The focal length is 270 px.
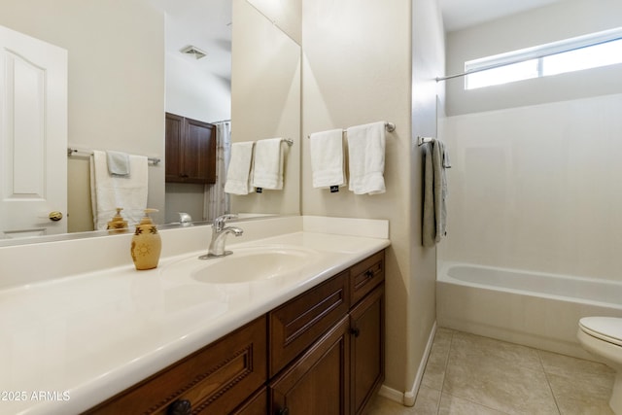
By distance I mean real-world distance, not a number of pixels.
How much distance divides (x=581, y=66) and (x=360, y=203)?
7.85ft

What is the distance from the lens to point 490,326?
2.01 metres

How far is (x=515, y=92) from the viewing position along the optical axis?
2.49 meters

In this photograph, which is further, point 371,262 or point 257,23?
point 257,23

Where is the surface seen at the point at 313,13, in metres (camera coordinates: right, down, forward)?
(0.02, -1.21, 1.70)

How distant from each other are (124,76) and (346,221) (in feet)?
3.78

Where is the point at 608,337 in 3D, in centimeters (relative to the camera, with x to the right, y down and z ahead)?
(142, 62, 131)

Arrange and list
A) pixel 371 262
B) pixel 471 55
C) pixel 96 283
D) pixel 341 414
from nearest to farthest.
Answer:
pixel 96 283, pixel 341 414, pixel 371 262, pixel 471 55

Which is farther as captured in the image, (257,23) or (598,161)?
(598,161)

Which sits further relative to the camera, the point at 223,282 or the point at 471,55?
the point at 471,55

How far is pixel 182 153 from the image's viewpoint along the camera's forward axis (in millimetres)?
1116

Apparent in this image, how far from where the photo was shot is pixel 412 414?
132cm

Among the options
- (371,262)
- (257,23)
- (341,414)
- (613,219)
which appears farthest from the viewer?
(613,219)

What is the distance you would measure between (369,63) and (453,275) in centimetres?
196

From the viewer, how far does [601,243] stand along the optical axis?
7.12 feet

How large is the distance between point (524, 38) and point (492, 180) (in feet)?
4.20

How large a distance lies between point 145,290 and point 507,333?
2.32m

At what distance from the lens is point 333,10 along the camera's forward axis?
161 cm

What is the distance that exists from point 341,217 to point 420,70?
940mm

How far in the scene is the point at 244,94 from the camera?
1433 millimetres

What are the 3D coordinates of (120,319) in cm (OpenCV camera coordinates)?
(-36, 21, 51)

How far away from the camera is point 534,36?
2.42 meters

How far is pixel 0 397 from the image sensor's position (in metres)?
0.30
